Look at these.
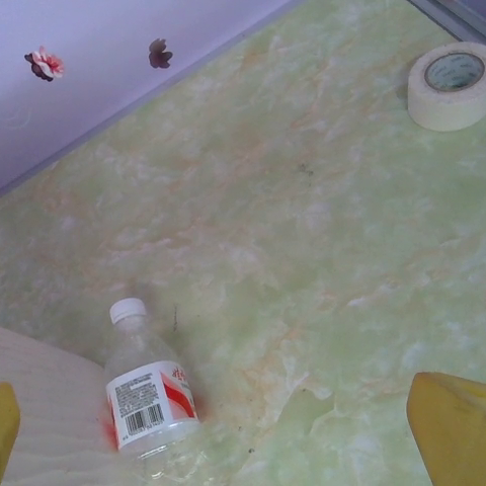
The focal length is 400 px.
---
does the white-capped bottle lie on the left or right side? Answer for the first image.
Left

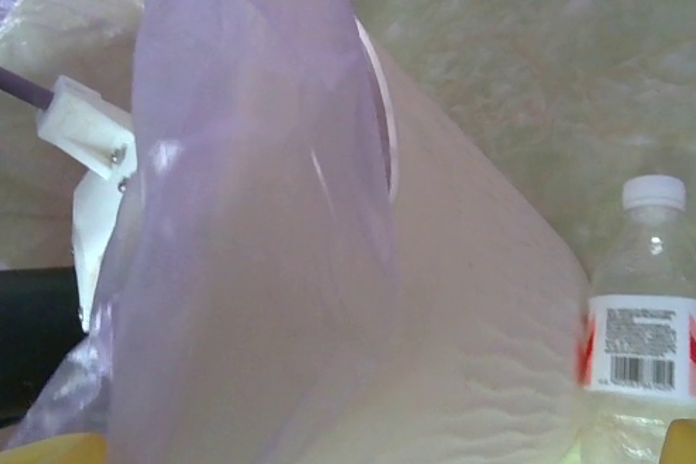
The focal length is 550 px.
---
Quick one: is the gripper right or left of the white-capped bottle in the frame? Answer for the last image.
Left

